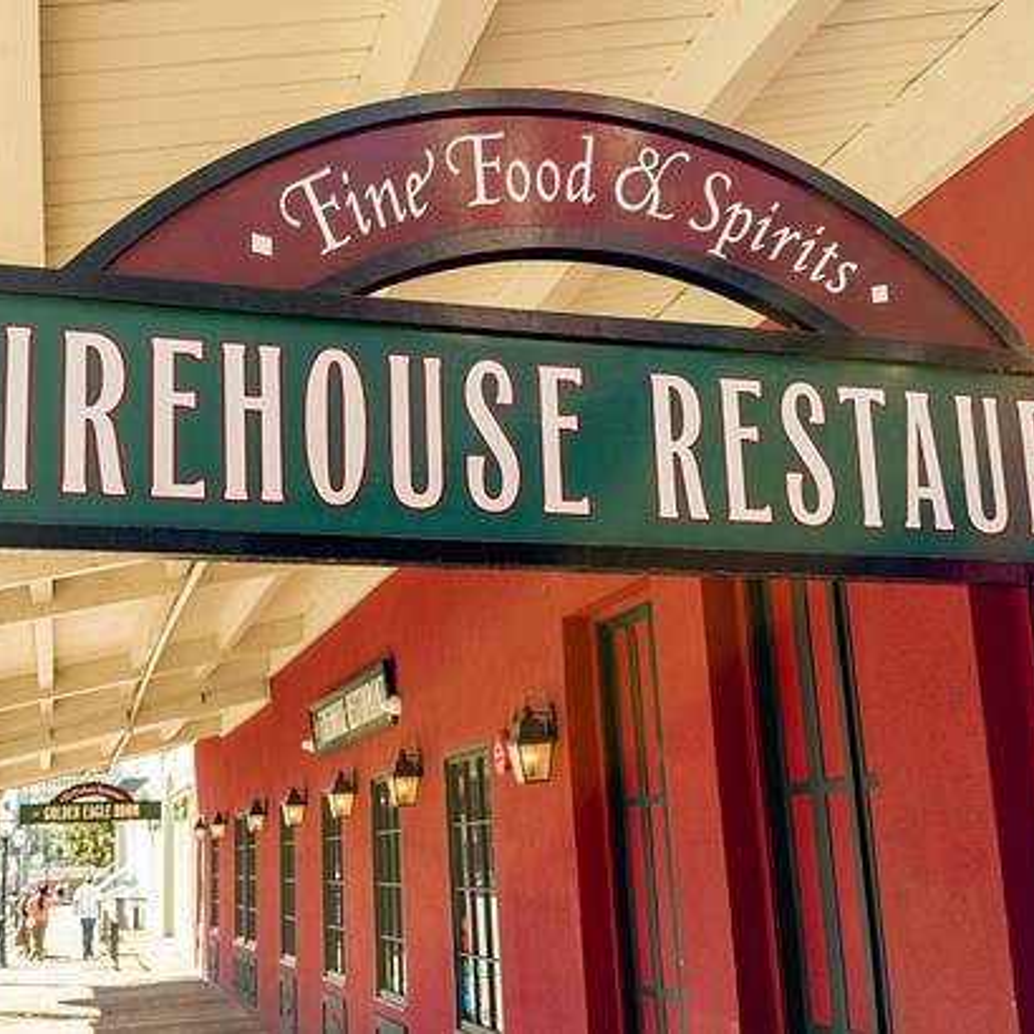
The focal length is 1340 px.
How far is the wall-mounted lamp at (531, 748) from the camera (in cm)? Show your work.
Endpoints: (529, 702), (529, 784)
Real span ~ 35.6 cm
Span in the image = 784 - 702 = 82 px
Distance = focal length * real span / span in the image = 1340 * 35.6 / 82 = 581.8 cm
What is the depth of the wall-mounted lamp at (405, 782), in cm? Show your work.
Endpoints: (411, 750), (399, 808)
Real span ~ 34.6 cm
Span in the image = sqrt((411 - 399)**2 + (808 - 750)**2) = 59 px
Distance = focal length * real span / span in the image = 1340 * 34.6 / 59 = 785.8 cm
